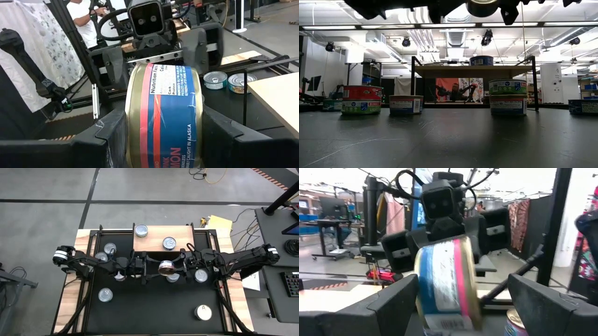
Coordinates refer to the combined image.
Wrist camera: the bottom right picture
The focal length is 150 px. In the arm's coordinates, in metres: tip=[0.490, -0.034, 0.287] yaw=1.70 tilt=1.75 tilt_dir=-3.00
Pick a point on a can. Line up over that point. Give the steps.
Can: at (446, 284)
Where the gripper would land: (463, 279)
Error right in the picture ~ -0.013 m
Error up in the picture ~ -0.005 m
Picture right, in the arm's axes = (cos(yaw), sin(yaw)) = (cos(1.70), sin(1.70)) = (-0.129, 0.992)
Picture up, in the arm's axes = (-sin(yaw), cos(yaw)) = (-0.992, -0.129)
Move = error right * picture right + error up * picture up = -0.013 * (-0.129, 0.992) + (-0.005) * (-0.992, -0.129) = (0.007, -0.012) m
New position = tip + move = (0.490, -0.034) + (0.007, -0.012) = (0.497, -0.046) m
Length of the move = sqrt(0.007**2 + (-0.012)**2) = 0.014 m
Lined up to begin with (within 0.02 m)? 0.014 < 0.02, so yes
